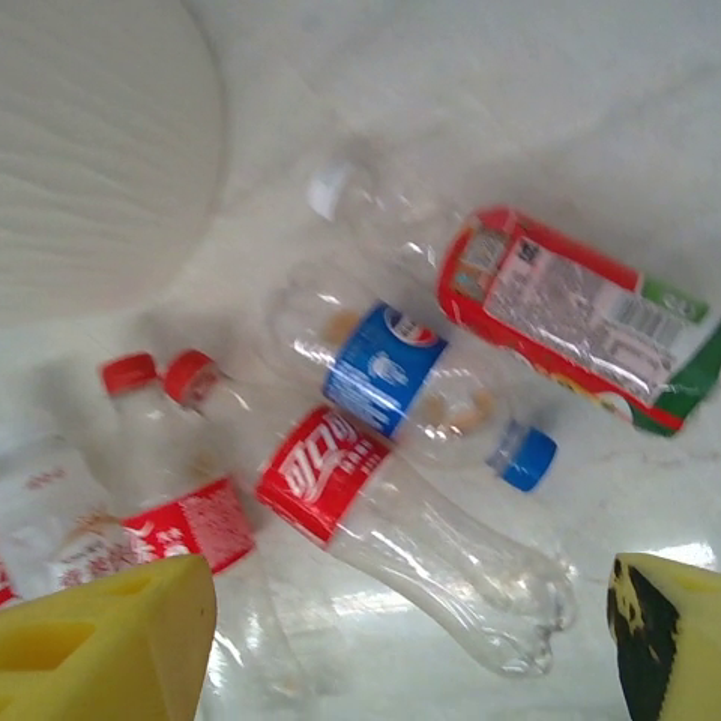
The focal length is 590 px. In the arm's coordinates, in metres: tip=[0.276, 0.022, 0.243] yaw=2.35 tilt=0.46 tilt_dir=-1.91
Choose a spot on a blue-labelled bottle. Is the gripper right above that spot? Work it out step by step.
Blue-labelled bottle: at (385, 368)
Where the gripper would land: (495, 410)
Offset right in the picture ≈ -0.048 m
Offset up in the picture ≈ 0.024 m
Picture right, in the arm's axes = (cos(yaw), sin(yaw)) = (cos(2.35), sin(2.35)) = (-0.703, 0.711)
Picture up, in the arm's axes = (-sin(yaw), cos(yaw)) = (-0.711, -0.703)
Move = offset right × picture right + offset up × picture up = -0.048 × (-0.703, 0.711) + 0.024 × (-0.711, -0.703) = (0.017, -0.051) m
Goal = tip + move = (0.276, 0.022) + (0.017, -0.051) = (0.293, -0.029) m
Distance to move = √(0.017² + (-0.051)²) = 0.054 m
Lined up (within 0.02 m)? 0.054 ≥ 0.02, so no
